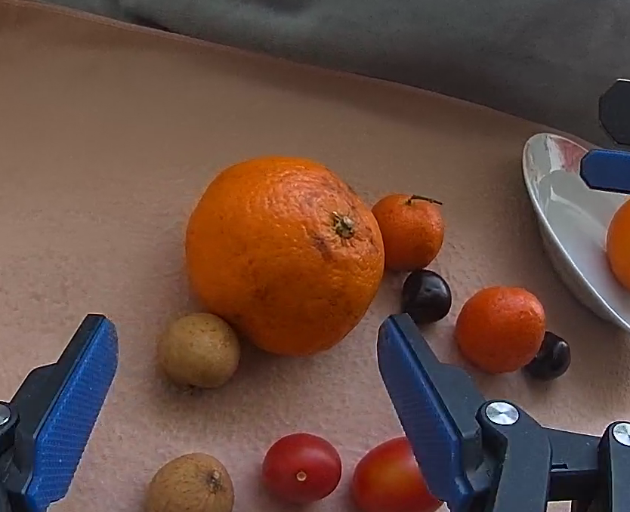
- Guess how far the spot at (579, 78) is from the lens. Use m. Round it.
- 0.30 m
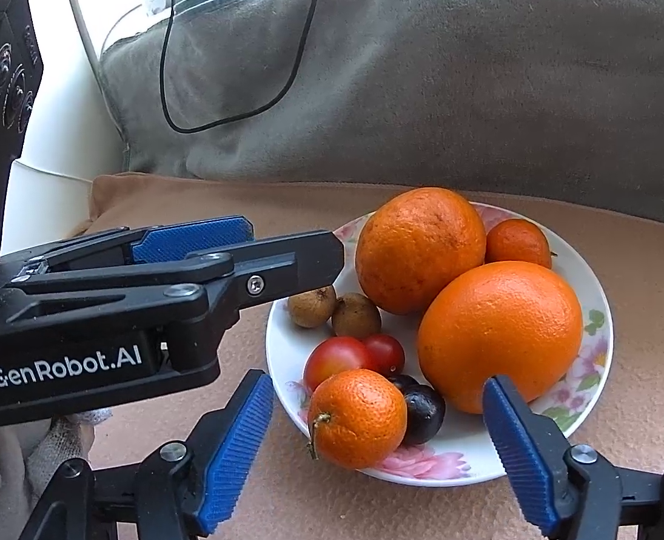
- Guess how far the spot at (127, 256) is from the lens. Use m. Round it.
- 0.15 m
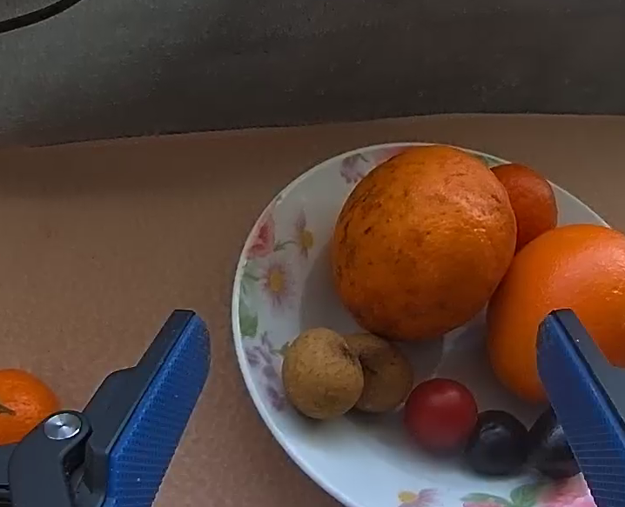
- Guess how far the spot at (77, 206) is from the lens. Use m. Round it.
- 0.22 m
